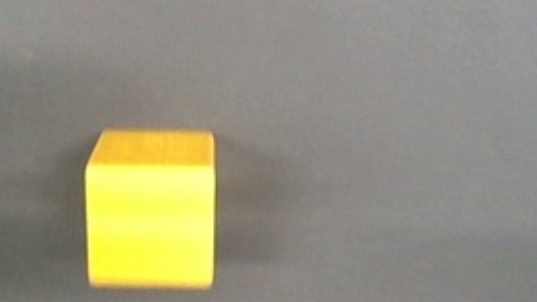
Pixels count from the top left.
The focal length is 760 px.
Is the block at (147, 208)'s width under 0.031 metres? No.
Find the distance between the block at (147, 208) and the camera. 11.4 inches.
